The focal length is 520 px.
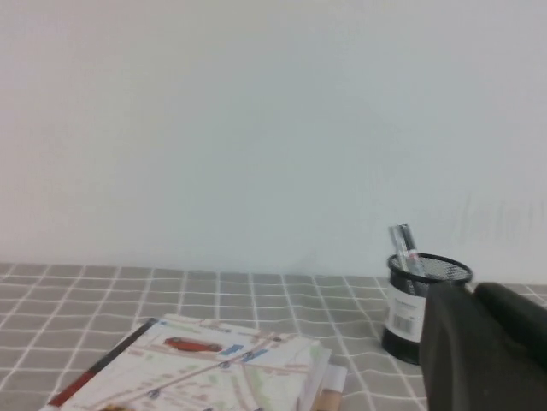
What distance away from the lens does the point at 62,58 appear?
0.697 m

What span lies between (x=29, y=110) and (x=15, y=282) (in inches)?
9.25

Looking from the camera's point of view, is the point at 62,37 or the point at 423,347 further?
the point at 62,37

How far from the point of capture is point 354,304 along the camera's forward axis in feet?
2.270

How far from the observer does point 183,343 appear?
512mm

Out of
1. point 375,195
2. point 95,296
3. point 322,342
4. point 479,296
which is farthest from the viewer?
point 375,195

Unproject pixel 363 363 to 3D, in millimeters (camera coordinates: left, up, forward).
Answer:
(-101, -160, 549)

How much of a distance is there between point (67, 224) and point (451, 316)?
2.443 ft

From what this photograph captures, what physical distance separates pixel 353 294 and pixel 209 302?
0.663ft

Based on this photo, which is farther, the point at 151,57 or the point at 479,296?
the point at 151,57

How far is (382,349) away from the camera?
58.0 centimetres

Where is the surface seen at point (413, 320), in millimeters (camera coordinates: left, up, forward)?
(-153, -114, 548)

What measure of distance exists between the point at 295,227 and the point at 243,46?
270mm

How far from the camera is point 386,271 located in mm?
809

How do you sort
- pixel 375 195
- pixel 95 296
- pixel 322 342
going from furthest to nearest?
pixel 375 195 > pixel 95 296 > pixel 322 342

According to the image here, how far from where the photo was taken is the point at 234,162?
0.751 m

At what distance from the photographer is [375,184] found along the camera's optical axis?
77.2 cm

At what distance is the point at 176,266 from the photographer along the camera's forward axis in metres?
0.789

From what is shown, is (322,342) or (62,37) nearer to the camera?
(322,342)

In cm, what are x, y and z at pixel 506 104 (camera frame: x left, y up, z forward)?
(-34.2, 15.4, 75.0)

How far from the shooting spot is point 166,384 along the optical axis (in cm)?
44.3

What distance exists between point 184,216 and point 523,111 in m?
0.516

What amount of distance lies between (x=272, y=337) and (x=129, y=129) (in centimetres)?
37.3
